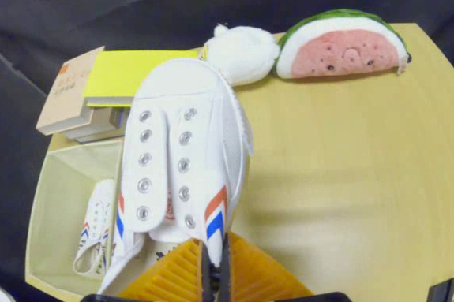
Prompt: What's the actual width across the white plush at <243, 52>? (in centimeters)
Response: 14.7 centimeters

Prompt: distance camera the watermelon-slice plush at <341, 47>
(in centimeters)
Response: 41.7 centimeters

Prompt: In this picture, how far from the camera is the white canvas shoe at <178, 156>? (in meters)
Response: 0.142 meters

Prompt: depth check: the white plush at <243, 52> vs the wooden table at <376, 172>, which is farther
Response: the white plush

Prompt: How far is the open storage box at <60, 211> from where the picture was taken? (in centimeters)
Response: 39.3 centimeters

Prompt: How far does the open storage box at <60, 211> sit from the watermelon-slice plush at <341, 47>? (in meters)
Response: 0.643 meters

